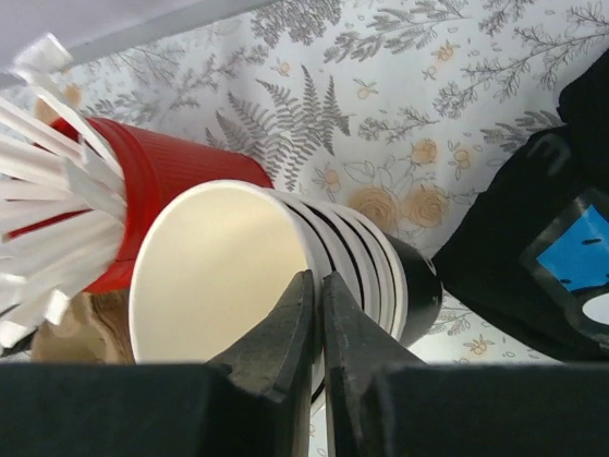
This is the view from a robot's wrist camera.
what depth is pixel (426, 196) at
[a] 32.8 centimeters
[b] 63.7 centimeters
a
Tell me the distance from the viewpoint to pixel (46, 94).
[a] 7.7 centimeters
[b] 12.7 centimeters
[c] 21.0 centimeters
c
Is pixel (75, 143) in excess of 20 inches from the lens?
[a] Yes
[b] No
b
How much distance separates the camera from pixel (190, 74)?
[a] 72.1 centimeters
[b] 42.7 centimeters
b
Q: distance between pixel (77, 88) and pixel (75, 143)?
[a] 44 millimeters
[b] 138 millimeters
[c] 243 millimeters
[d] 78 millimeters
c
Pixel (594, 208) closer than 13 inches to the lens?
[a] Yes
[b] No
a
